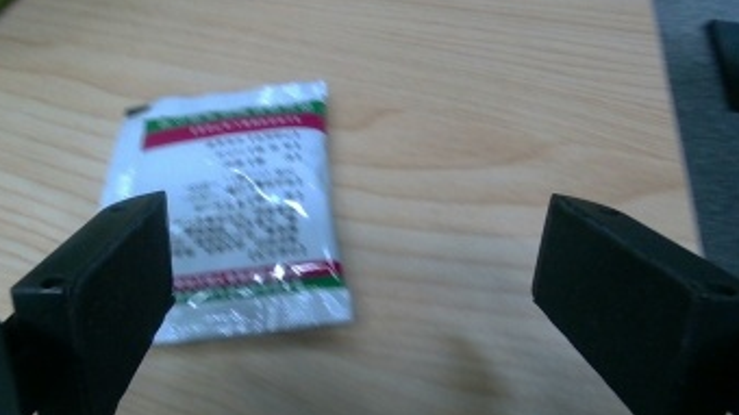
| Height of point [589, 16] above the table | 0 millimetres |
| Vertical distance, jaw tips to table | 19 millimetres |
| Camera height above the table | 116 millimetres |
